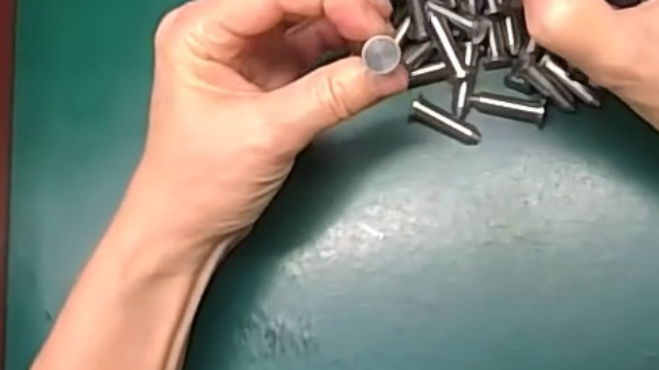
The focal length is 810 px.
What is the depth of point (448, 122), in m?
0.323
